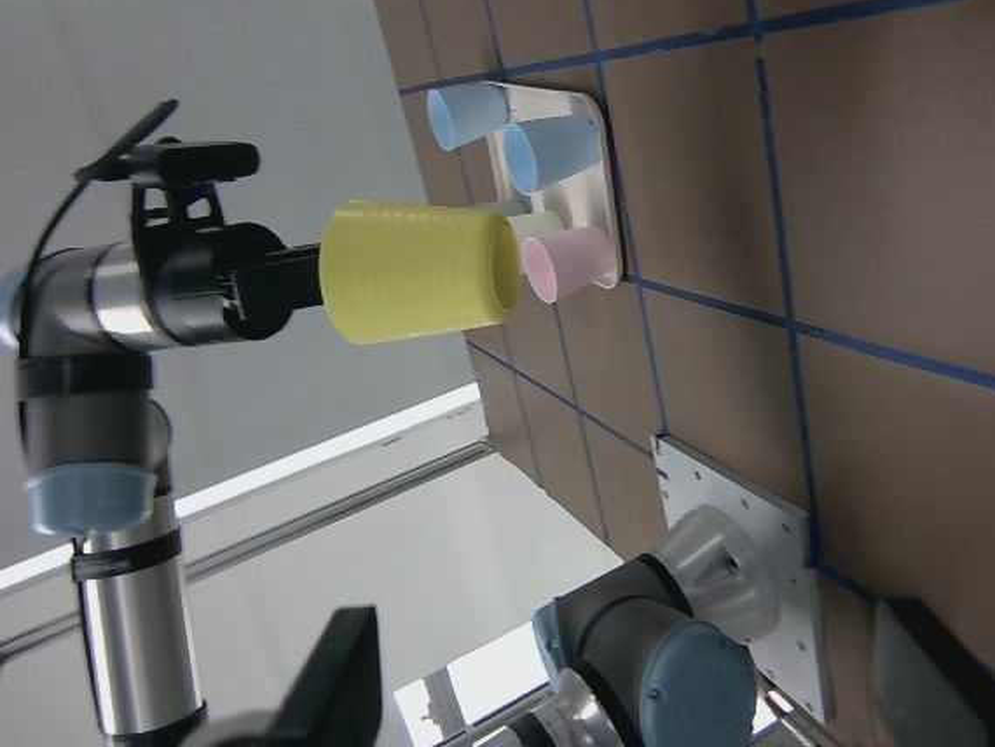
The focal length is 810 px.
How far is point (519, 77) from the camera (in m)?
0.975
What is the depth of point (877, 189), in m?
0.543
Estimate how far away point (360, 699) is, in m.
0.131
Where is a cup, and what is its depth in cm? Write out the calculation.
Pixel: (548, 152)
Endpoints: (507, 162), (599, 141)
Apparent size = √((599 - 507)² + (162 - 141)²) = 94 px
Real size ≈ 10.3 cm
Depth = focal length × real size / apparent size = 810 × 10.3 / 94 = 88.8 cm
